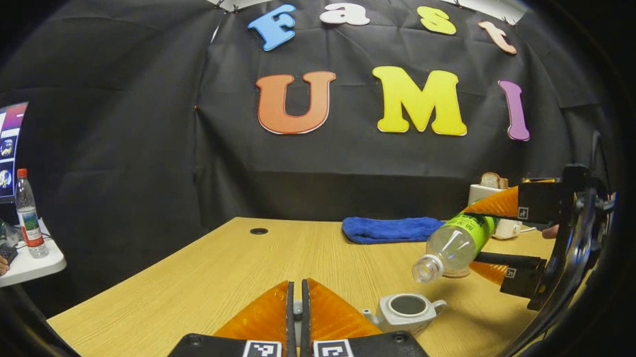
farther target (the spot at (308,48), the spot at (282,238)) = the spot at (308,48)
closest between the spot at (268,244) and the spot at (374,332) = the spot at (374,332)
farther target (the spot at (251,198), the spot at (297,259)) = the spot at (251,198)
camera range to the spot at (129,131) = 50.2 cm
